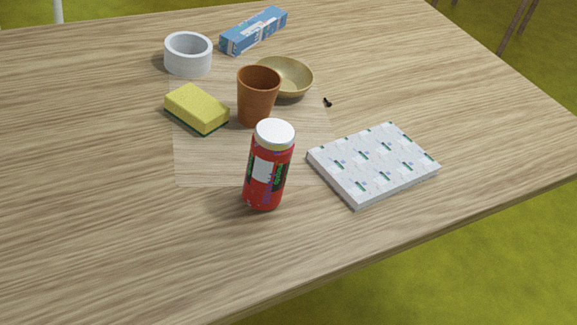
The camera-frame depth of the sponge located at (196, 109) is 96.8 cm.
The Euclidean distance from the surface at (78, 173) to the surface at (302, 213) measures 35.3 cm.
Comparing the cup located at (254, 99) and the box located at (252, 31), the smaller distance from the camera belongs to the cup.
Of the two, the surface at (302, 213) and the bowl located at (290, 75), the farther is the bowl located at (290, 75).
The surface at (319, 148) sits 97.6 cm from the camera.
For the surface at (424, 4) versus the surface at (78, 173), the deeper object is the surface at (424, 4).
